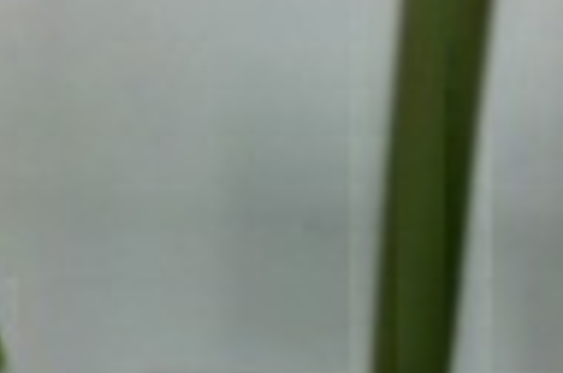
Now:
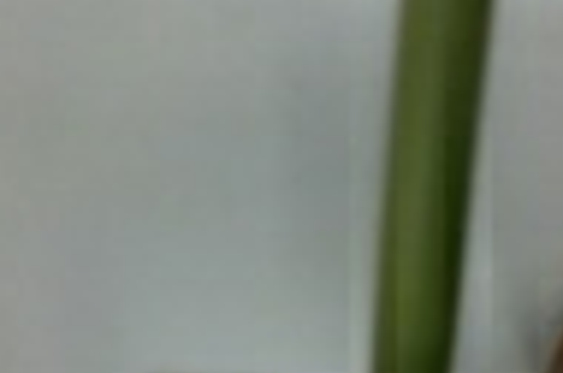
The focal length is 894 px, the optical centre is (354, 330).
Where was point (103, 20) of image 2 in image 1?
[190, 227]
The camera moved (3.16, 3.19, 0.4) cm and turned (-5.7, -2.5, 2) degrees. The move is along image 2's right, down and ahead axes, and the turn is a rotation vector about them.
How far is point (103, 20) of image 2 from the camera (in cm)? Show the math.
In image 1: (190, 227)
Lens distortion: small
Without the rotation = (190, 227) rotated by (5.7, 2.5, -2) degrees = (223, 142)
Shift in y = 142 − 20 = 122 px
Pixels from centre = 142 − 330 = -188 px
Depth = (focal length × move down − pixels from centre × move ahead) / shift = (894 × 3.19 − (-188) × 0.4) / 122 = (2851.86 − (-75.2)) / 122 = 2927.06 / 122 = 24.0 cm
